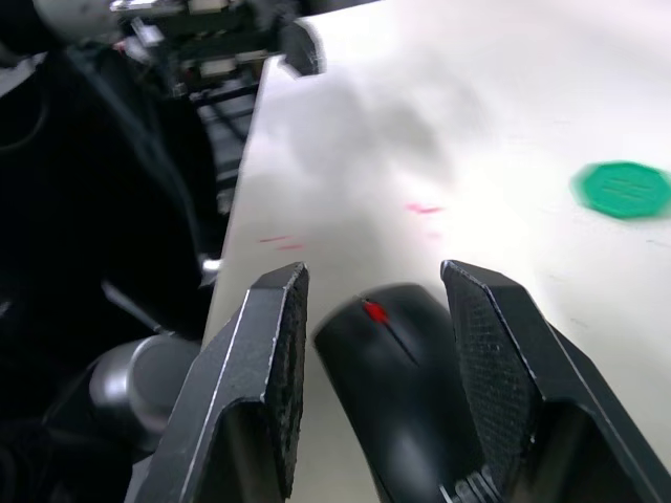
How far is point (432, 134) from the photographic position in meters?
0.285

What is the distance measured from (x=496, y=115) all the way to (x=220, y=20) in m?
0.188

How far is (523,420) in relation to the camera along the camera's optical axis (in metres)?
0.061

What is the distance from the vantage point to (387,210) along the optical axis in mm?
241

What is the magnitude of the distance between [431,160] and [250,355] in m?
0.227

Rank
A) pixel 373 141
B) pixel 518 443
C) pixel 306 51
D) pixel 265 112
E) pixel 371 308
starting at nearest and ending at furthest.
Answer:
pixel 518 443 → pixel 371 308 → pixel 306 51 → pixel 373 141 → pixel 265 112

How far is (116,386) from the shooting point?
340mm

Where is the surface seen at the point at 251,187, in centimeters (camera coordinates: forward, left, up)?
(29.9, 6.1, 4.4)

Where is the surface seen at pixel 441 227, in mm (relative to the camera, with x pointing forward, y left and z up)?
(220, -57, 11)

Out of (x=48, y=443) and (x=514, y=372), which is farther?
(x=48, y=443)

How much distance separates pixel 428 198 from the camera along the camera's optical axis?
9.45 inches

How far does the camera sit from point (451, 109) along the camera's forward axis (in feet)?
0.996

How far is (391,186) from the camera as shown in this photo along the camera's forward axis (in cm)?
25.7

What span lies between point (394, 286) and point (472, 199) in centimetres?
7.9

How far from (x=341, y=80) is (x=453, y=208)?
0.218 m

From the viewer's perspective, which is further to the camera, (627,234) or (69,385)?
(69,385)

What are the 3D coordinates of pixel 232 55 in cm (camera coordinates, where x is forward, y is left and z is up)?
(25.0, 6.3, 11.8)

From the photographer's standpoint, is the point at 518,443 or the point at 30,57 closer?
the point at 518,443

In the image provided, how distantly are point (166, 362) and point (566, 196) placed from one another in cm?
35.4

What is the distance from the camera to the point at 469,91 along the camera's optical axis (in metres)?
0.316

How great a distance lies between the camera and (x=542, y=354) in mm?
62

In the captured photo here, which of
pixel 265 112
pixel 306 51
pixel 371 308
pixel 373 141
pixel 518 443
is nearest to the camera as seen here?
pixel 518 443

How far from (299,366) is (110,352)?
0.361 meters
